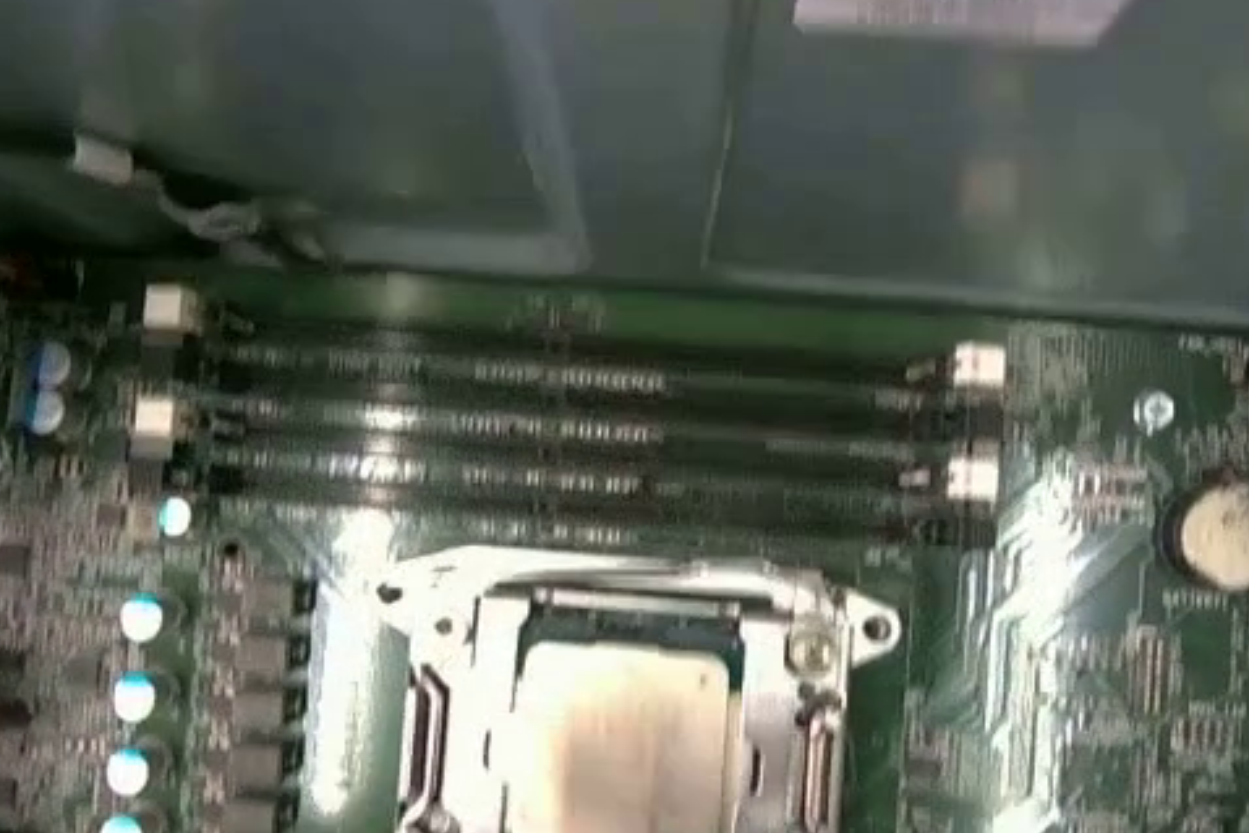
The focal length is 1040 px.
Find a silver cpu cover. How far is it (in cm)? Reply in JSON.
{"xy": [610, 706], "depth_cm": 19.2}
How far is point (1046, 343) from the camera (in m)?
0.203
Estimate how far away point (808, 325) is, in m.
0.201
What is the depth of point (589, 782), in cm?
19.2
